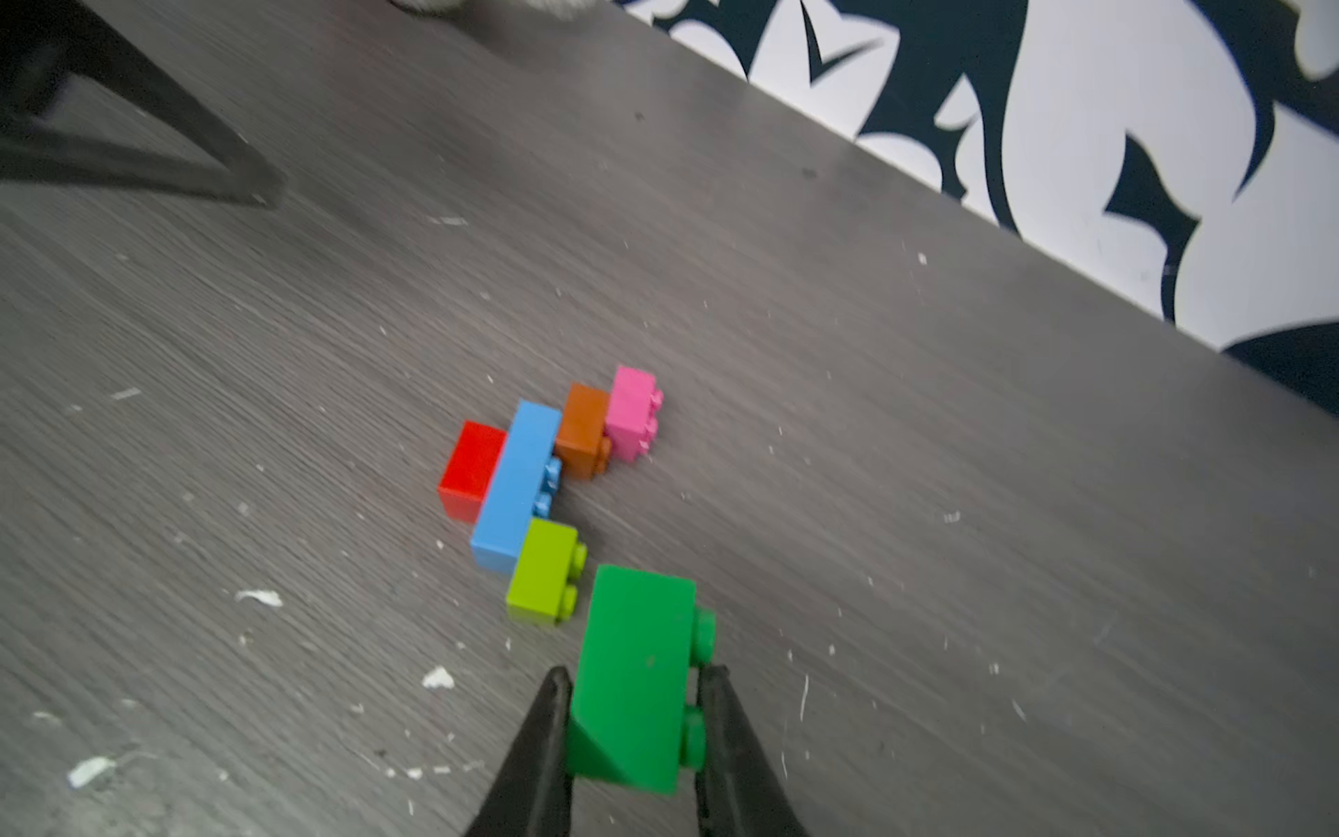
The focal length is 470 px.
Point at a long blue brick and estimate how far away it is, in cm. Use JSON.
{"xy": [523, 486], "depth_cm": 18.7}
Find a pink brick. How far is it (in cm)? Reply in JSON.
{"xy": [634, 396], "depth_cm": 21.7}
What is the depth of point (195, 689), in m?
0.164
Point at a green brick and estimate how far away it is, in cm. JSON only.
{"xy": [541, 597], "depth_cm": 17.1}
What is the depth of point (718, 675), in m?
0.083
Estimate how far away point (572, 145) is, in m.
0.347
